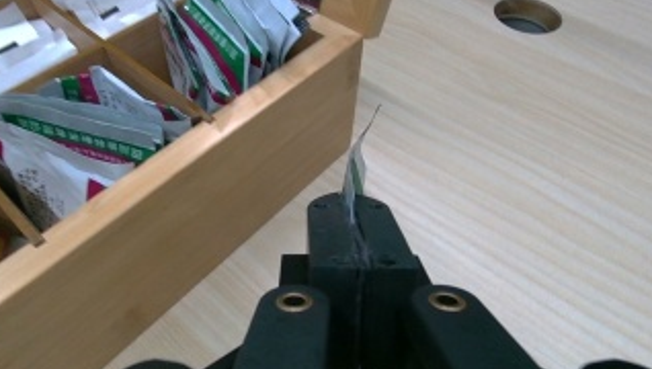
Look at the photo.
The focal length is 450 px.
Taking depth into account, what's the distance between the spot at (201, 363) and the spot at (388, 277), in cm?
Around 13.5 cm

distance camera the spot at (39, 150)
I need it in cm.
Around 15.8 cm

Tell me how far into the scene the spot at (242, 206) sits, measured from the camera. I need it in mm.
Around 197 mm

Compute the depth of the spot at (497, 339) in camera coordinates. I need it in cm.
Around 6.2 cm

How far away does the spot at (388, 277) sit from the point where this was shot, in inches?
Around 3.1 in

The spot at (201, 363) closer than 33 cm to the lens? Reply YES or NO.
YES

